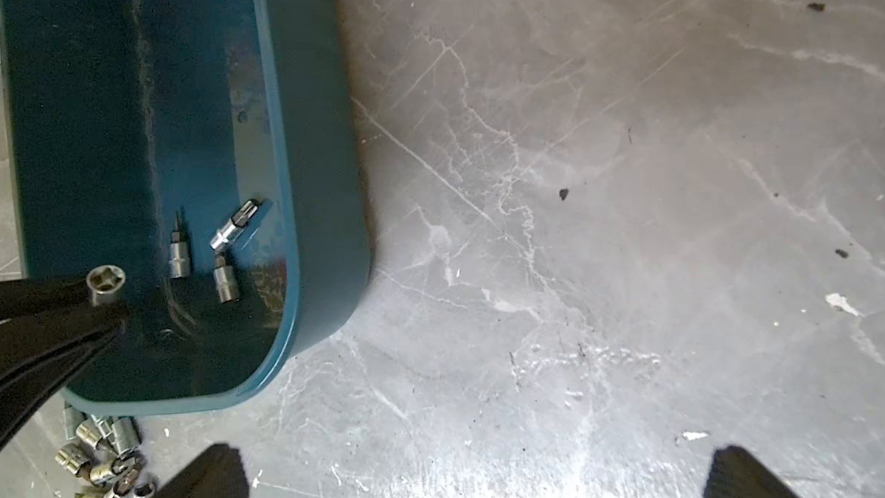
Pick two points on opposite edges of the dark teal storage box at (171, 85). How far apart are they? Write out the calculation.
Physical span ≈ 16.8 cm
Edge pixels: (7, 107), (344, 62)
Span in the image = sqrt((344 - 7)^2 + (107 - 62)^2) = 340 px
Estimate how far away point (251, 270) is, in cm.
26.7
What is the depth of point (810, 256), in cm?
17.6
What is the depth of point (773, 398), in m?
0.179
